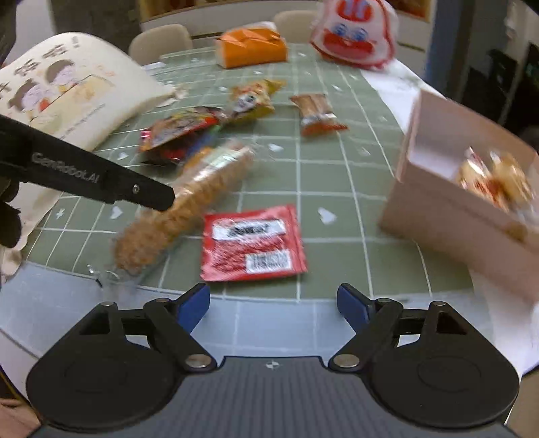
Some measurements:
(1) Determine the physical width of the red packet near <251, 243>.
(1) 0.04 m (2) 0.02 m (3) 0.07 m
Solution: 3
